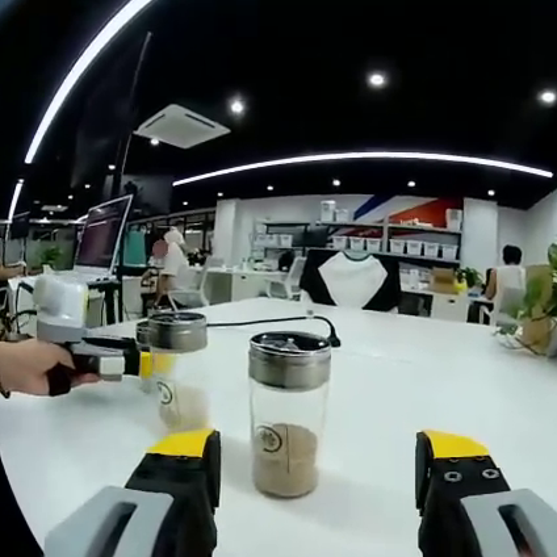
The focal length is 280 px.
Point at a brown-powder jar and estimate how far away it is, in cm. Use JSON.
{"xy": [287, 414], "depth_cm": 16.2}
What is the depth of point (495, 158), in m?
2.757
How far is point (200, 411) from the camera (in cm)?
21.9
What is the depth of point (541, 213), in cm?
334.1
